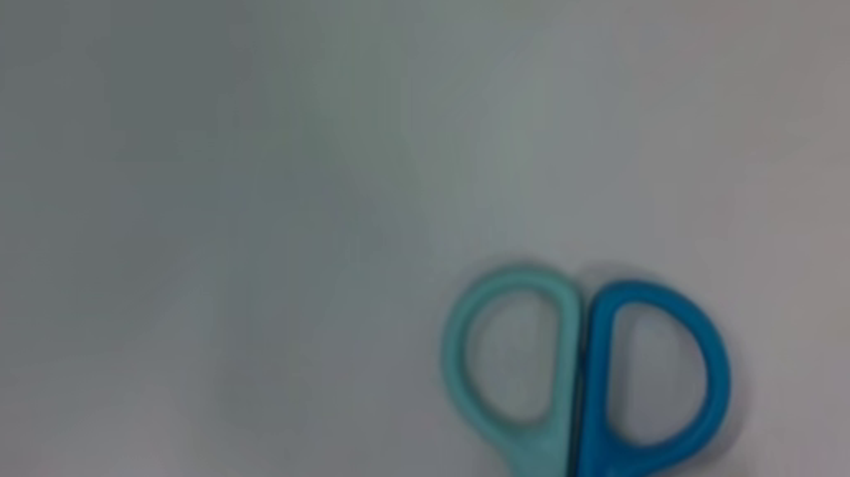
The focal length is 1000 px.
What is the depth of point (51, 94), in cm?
22.1
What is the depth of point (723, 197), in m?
0.195
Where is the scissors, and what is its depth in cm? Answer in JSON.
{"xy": [561, 456], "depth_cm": 19.1}
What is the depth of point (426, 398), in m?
0.199
